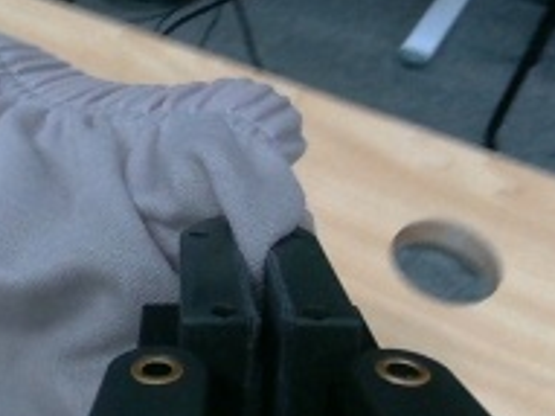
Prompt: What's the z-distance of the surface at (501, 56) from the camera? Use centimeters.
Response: 159.9

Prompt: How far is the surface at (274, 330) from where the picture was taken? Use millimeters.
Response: 81

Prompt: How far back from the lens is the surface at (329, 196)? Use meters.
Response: 0.326

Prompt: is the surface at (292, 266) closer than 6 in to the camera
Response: Yep

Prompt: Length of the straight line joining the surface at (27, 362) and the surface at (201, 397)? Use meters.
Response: 0.046

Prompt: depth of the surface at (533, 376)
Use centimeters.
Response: 27.0

